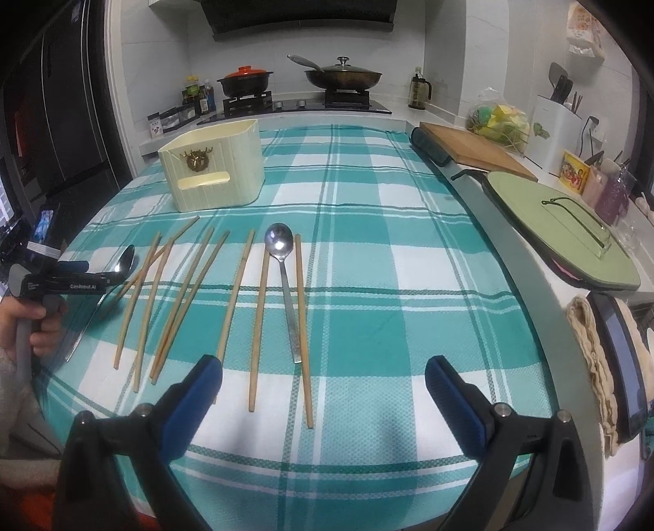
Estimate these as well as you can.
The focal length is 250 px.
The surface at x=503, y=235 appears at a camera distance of 0.267 m.
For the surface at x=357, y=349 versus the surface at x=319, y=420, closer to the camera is the surface at x=319, y=420.
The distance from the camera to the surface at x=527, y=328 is 0.212 m.
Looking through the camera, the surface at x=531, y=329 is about 0.209 m away.
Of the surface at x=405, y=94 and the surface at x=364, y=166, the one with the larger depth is the surface at x=405, y=94.
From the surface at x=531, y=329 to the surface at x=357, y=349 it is 0.207 m.
